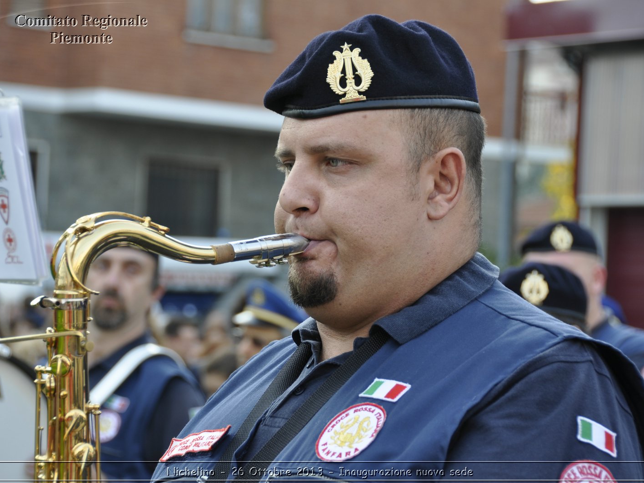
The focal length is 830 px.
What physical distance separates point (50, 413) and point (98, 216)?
549mm

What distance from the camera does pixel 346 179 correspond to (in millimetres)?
2027

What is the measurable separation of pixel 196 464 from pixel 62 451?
36cm

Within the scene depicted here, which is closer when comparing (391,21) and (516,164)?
(391,21)

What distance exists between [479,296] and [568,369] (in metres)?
0.38

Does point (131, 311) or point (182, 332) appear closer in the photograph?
point (131, 311)

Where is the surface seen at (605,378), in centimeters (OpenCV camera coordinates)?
(63, 30, 183)

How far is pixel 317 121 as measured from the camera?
2.08 metres

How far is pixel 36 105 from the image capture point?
1291 cm

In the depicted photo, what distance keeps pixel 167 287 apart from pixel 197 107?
3169 millimetres

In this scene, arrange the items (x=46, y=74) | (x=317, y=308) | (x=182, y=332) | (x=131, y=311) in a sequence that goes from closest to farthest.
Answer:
(x=317, y=308)
(x=131, y=311)
(x=182, y=332)
(x=46, y=74)

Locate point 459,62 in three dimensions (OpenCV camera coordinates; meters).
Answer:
(0.36, -0.46, 2.15)

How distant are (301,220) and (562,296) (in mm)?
2348

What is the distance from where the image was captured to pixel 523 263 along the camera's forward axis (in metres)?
4.84

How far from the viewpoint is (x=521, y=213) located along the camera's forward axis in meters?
28.6

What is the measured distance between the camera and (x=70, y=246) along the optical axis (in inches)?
88.5

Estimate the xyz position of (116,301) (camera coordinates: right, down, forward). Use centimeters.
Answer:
(-120, 35, 485)

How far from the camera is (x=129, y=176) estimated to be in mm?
14205

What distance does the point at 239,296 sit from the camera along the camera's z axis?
855 centimetres

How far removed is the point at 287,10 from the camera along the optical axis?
13.7 m

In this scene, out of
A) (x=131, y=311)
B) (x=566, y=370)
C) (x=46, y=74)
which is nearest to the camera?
(x=566, y=370)

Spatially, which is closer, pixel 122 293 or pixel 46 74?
pixel 122 293

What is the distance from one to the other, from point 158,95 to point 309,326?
11762mm
